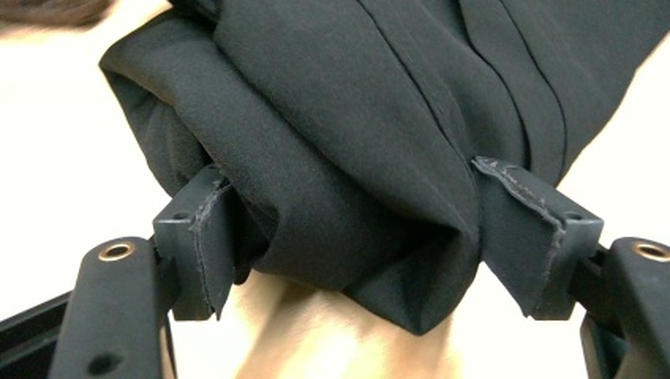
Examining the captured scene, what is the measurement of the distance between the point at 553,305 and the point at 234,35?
9.8cm

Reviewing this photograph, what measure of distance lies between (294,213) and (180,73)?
42 mm

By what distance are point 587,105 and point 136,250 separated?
0.622 feet

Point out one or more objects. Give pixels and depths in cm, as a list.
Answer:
- bunched fabric (356, 158): 7.9 cm

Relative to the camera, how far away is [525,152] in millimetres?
128

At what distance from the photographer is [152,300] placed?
0.193 ft

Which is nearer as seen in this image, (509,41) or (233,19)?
(233,19)

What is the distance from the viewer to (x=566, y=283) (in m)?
0.08

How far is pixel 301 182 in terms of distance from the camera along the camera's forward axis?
0.266 ft

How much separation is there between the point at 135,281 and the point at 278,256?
0.03 m

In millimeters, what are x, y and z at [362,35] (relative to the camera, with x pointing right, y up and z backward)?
(6, 36, -80)

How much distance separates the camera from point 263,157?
7.9 cm

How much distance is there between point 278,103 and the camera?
79mm

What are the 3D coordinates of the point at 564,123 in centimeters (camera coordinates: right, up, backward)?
(10.1, 2.9, -14.9)

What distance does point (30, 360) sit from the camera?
59 mm

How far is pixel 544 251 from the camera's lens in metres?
0.08

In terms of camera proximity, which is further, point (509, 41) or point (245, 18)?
point (509, 41)

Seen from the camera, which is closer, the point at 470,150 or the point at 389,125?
the point at 389,125
